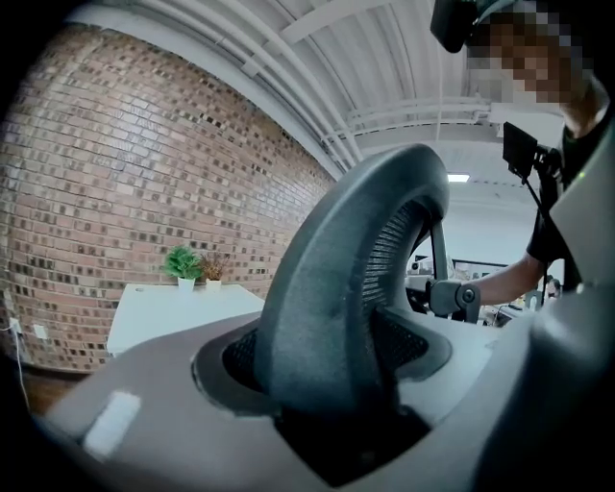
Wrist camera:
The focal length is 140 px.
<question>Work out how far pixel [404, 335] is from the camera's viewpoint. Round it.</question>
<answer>around 0.07 meters</answer>
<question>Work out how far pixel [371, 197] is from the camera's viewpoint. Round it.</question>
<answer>around 0.07 meters</answer>
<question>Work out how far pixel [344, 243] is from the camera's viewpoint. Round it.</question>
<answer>around 0.07 meters</answer>
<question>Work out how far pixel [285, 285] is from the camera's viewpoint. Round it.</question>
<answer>around 0.06 meters</answer>
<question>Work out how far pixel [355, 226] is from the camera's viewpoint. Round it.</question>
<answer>around 0.07 meters</answer>
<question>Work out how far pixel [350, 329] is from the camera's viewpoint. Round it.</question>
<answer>around 0.07 meters</answer>
